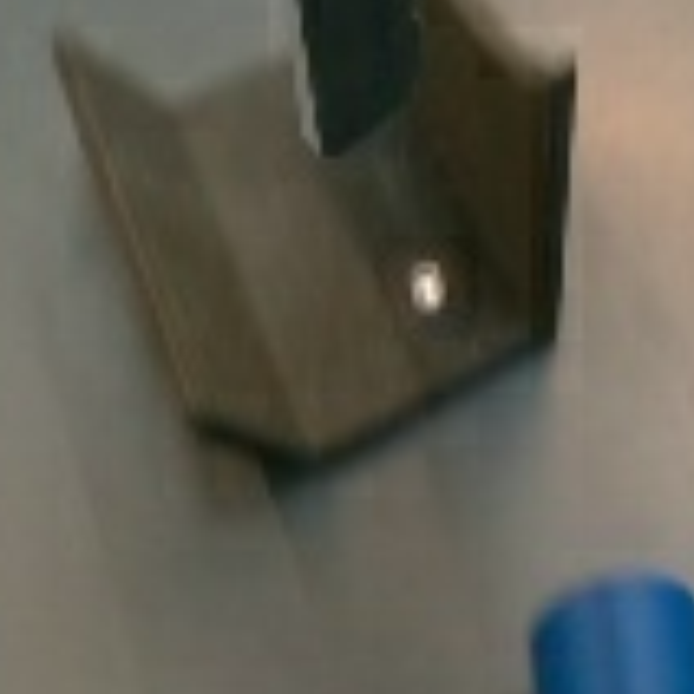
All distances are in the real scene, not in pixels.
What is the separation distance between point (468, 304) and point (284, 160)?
0.073m

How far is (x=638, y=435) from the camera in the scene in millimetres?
276

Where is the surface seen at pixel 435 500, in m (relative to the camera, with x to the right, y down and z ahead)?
(0.024, 0.031, 0.274)

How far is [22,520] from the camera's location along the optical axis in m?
0.285

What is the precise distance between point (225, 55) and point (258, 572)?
0.158m

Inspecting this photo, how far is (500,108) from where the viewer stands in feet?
0.893

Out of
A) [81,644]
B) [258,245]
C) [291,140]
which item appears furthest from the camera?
[291,140]

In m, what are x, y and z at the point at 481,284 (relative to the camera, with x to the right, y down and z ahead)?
(0.040, -0.013, 0.300)

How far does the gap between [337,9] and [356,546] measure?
0.407ft

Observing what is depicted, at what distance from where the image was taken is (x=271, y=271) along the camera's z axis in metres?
0.310

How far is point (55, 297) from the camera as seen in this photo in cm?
32.3

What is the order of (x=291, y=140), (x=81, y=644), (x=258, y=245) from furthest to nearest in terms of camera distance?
(x=291, y=140) > (x=258, y=245) > (x=81, y=644)

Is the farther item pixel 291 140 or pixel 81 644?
pixel 291 140

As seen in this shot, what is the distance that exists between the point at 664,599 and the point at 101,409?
6.52 inches

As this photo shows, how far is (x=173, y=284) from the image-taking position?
0.910ft

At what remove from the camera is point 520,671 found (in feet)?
0.808

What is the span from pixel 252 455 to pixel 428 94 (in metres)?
0.100

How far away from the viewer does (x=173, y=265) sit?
28.4 cm

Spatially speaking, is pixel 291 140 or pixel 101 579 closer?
pixel 101 579

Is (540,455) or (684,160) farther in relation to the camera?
(684,160)

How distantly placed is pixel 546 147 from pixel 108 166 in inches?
4.69

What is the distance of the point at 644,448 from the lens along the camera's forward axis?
0.899 feet

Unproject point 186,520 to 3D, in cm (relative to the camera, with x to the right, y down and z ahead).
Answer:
(-4.2, 3.5, 27.9)
